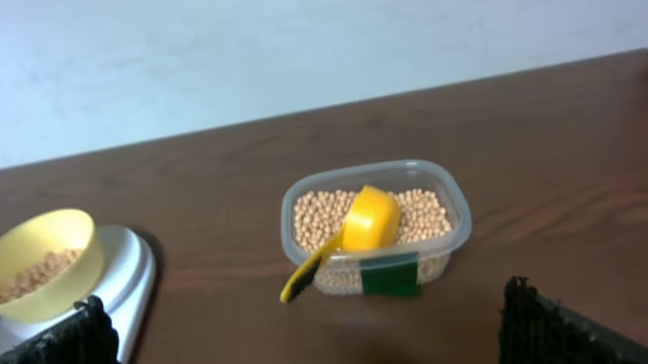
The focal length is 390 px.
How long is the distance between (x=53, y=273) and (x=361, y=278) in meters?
0.31

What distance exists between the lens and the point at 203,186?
0.54 m

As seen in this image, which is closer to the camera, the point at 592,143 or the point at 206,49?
the point at 592,143

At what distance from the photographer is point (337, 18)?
0.58m

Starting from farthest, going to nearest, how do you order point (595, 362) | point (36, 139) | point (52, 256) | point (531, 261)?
point (36, 139) > point (52, 256) > point (531, 261) > point (595, 362)

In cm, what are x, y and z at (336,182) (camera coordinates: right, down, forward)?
(1.1, 0.0, 38.9)

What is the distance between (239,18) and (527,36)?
0.44 meters

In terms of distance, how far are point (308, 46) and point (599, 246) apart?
0.44 metres

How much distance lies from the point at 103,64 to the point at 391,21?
440 mm

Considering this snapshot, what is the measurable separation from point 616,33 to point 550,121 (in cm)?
23.7

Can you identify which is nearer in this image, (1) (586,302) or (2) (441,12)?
(1) (586,302)

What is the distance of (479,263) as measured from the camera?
0.37 m

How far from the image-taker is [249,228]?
17.89 inches

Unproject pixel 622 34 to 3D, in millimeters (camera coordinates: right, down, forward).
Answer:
(460, -229, 640)

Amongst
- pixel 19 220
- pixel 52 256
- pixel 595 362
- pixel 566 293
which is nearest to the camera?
pixel 595 362

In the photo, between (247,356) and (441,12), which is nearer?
(247,356)

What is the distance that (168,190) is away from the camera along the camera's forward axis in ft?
1.77

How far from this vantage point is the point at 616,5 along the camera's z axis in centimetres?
61.1

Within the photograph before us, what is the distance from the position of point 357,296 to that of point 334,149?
9.81 inches

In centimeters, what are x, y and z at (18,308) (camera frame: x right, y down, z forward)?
(-25.4, 10.5, 30.2)

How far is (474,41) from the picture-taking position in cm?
62.0

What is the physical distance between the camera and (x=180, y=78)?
0.61 meters

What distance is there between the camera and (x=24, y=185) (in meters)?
0.62
